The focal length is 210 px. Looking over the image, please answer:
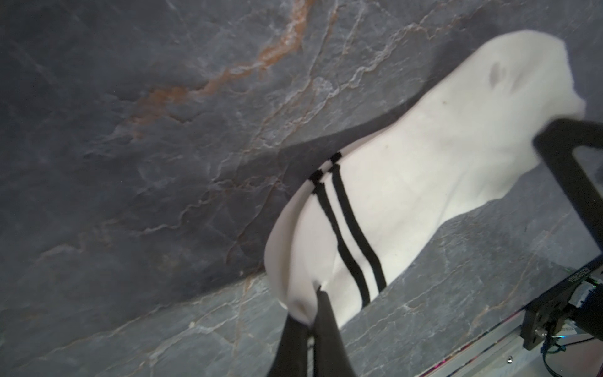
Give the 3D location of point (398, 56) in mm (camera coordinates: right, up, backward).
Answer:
(48, 62, -108)

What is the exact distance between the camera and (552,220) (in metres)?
0.212

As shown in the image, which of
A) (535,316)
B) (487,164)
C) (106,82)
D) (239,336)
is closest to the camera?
(106,82)

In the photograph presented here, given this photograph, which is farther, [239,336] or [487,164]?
[487,164]

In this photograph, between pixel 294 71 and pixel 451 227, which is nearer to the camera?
pixel 294 71

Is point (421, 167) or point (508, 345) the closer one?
point (421, 167)

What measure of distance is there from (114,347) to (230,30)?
0.456 ft

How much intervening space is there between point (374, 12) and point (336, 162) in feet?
0.222

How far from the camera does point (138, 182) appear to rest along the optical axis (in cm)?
8.4

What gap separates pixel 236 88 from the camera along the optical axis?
0.087 m

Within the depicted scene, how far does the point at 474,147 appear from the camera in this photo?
134mm

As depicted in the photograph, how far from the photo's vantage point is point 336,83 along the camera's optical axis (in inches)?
3.97

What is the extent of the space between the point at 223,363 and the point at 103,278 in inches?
2.98

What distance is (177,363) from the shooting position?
0.109m

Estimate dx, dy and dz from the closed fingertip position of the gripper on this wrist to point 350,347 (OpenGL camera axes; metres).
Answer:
(0.033, -0.059, -0.058)

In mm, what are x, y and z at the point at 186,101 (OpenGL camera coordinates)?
(-46, 31, -82)

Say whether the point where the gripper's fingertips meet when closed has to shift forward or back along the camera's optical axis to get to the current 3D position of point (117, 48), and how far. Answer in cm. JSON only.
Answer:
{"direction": "back", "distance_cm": 2.3}

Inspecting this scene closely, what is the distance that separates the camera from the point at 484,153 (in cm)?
13.9

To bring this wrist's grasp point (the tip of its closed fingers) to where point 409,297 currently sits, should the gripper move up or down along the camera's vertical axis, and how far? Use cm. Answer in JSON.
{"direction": "down", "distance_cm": 3.0}

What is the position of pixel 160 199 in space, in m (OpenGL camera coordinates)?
(-0.060, -0.005, -0.088)

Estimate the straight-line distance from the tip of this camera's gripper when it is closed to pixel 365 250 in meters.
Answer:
0.047

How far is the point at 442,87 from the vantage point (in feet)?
0.393

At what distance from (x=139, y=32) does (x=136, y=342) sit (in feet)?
0.406

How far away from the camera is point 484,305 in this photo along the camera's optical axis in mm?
208

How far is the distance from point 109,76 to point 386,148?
12.0 centimetres

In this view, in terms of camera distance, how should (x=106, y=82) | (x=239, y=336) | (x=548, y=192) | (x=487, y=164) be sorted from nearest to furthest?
1. (x=106, y=82)
2. (x=239, y=336)
3. (x=487, y=164)
4. (x=548, y=192)

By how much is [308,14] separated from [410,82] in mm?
63
